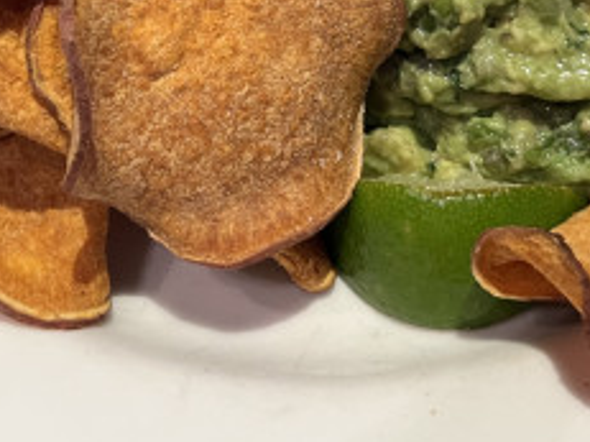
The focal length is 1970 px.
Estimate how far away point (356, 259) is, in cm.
35.6
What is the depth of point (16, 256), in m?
0.35
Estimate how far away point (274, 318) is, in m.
0.36
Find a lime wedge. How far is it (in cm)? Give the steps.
Pixel: (435, 243)
Edge pixels: (335, 266), (586, 203)
Size in pixels = sqrt((586 - 335)^2 + (266 - 203)^2) = 259 px
Actual size ≈ 4.6 cm
Distance from the camera = focal length * actual size / size in pixels = 1970 * 4.6 / 259 = 35.0 cm
